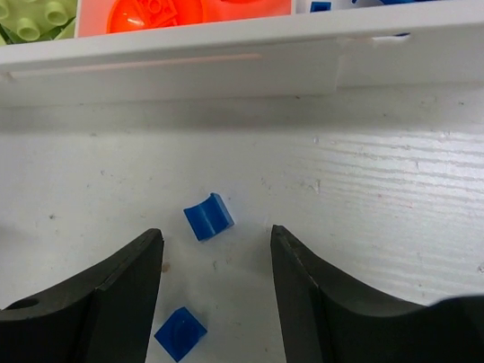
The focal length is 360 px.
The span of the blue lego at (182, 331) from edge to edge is 2 cm.
